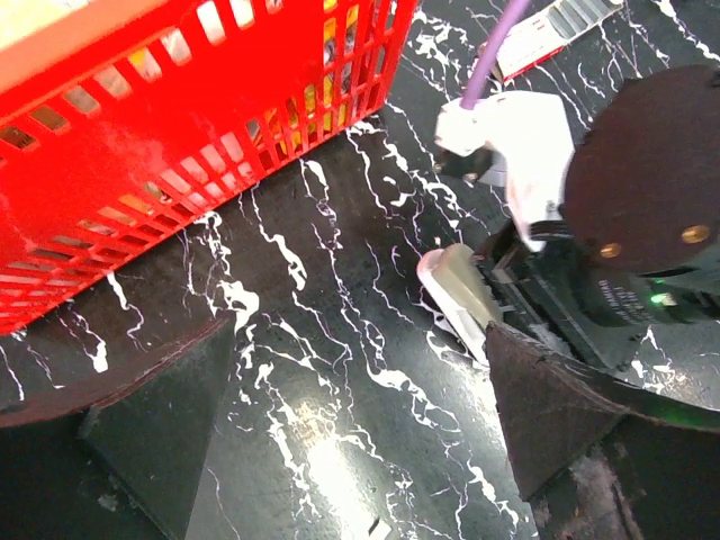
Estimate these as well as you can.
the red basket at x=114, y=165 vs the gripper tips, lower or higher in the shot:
higher
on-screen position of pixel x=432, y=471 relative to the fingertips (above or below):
below
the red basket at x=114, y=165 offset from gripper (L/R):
left 13.4 centimeters
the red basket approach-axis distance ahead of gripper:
11.6 centimeters
